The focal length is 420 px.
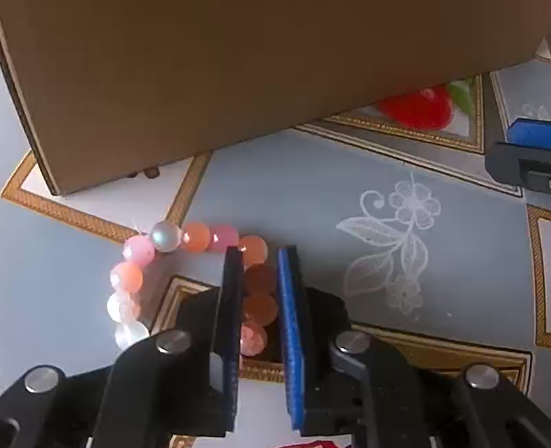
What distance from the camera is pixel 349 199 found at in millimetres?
152

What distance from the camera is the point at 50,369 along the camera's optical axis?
2.74 inches

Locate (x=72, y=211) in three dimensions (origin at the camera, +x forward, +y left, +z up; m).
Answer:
(0.131, 0.068, 0.003)

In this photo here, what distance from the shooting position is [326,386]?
0.074 meters

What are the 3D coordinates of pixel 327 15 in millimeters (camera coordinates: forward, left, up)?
(116, -16, 63)

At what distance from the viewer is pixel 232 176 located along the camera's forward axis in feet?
0.488

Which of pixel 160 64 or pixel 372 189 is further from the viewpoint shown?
pixel 372 189

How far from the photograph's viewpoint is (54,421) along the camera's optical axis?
60mm

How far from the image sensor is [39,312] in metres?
0.112

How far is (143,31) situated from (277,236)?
3.05 inches

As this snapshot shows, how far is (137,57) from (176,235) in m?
0.055

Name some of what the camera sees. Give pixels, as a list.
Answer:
- bead bracelet (185, 276)

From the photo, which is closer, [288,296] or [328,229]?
[288,296]

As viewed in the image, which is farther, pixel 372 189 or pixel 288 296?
pixel 372 189

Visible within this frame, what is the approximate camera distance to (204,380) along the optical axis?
0.075 m

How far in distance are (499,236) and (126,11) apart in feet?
0.511

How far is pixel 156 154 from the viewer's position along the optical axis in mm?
138
